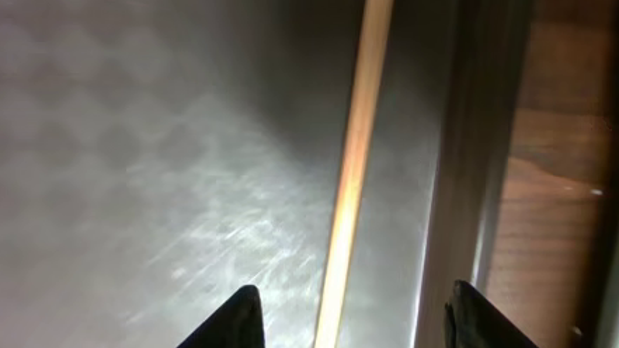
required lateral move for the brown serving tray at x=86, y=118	left
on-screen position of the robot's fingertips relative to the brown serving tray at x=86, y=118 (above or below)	below
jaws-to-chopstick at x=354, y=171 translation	0.00 m right, 0.01 m up, 0.05 m forward
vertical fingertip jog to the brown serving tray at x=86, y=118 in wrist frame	0.03 m up
